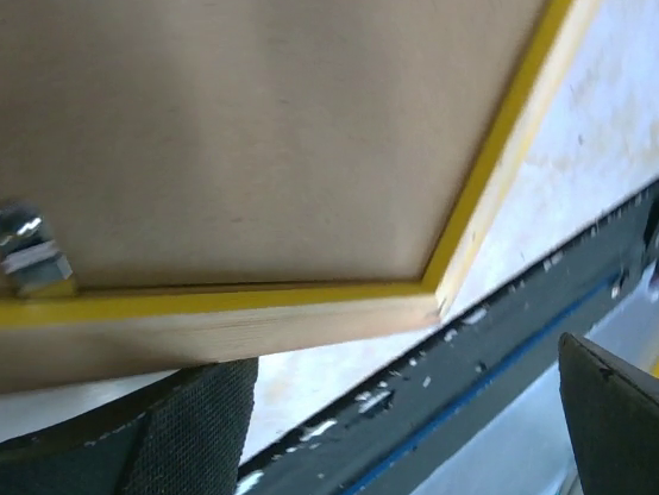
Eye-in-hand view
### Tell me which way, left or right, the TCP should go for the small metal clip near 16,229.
left

